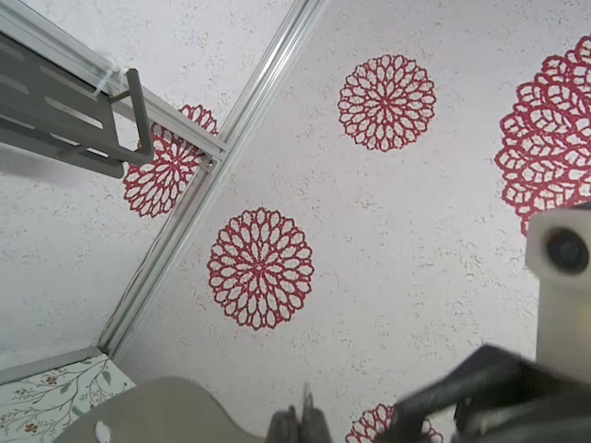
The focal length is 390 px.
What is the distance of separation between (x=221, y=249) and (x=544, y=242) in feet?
2.077

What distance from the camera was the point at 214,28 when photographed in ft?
1.960

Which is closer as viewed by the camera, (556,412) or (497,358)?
(556,412)

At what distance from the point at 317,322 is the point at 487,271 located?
0.295 metres

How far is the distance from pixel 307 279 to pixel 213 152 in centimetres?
27.9

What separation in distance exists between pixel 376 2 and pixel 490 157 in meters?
0.344

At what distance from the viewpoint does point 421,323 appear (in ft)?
2.144

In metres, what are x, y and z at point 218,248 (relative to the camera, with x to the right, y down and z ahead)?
(-0.151, 0.048, 0.766)

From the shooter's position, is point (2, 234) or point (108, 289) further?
point (108, 289)

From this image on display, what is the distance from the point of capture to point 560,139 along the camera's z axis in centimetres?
62.0

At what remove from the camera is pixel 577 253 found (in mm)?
178

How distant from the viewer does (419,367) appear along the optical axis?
0.649m

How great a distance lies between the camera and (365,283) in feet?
2.245

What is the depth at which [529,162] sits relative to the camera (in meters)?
0.630

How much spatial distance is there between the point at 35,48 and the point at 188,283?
0.489 meters

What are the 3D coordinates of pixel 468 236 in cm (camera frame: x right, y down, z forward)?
(28.3, 2.2, 64.5)

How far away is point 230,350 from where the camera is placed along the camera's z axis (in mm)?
739

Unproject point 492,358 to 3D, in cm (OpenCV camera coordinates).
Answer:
(9.9, 6.4, 20.0)

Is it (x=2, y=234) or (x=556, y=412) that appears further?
(x=2, y=234)

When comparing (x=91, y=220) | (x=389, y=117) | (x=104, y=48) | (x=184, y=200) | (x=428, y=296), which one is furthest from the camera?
(x=184, y=200)

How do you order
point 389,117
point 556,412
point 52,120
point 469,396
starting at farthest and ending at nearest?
point 389,117 → point 52,120 → point 469,396 → point 556,412

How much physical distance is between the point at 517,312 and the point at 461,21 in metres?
0.470

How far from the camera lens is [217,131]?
2.448 feet
